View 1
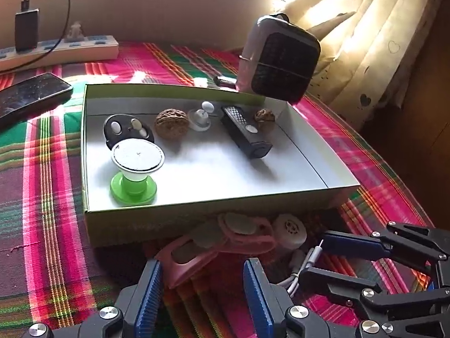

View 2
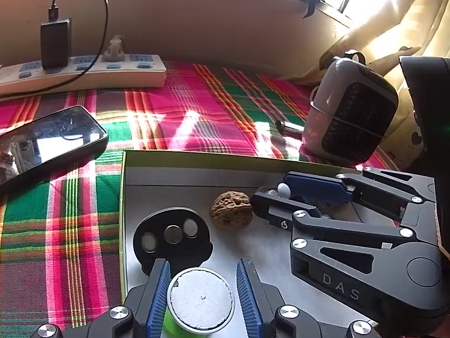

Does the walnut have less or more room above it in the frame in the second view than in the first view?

more

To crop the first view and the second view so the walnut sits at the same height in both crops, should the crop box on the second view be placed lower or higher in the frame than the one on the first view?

lower

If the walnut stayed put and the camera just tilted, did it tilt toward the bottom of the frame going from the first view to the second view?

no

